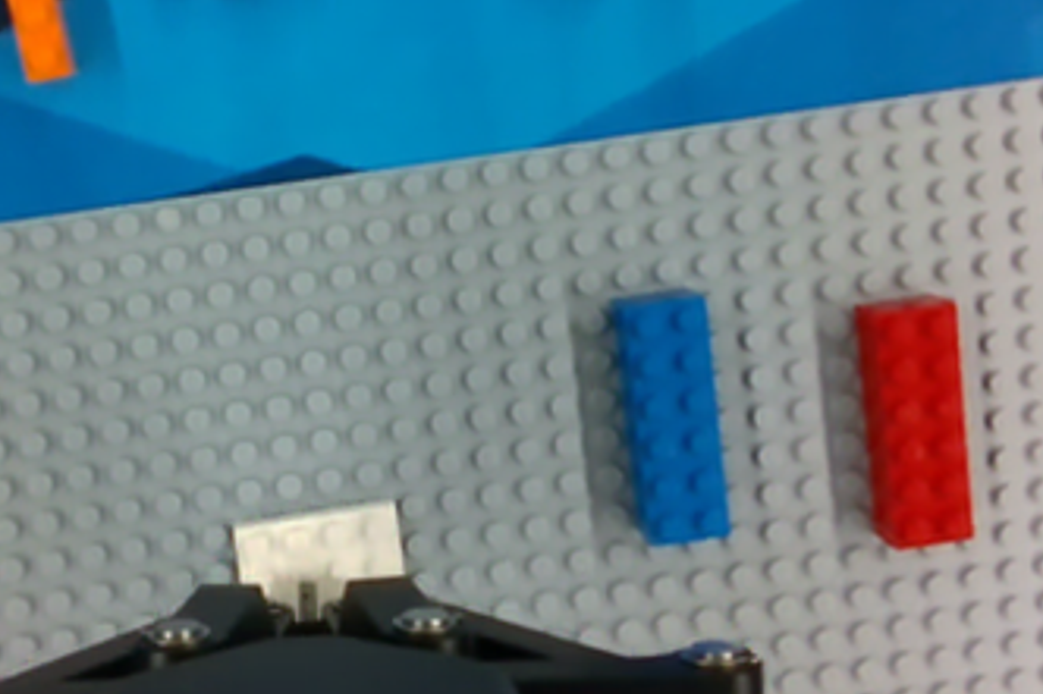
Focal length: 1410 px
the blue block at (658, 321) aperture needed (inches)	0.7
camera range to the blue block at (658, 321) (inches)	10.6
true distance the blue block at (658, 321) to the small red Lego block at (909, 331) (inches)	1.9
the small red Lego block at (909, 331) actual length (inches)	1.9
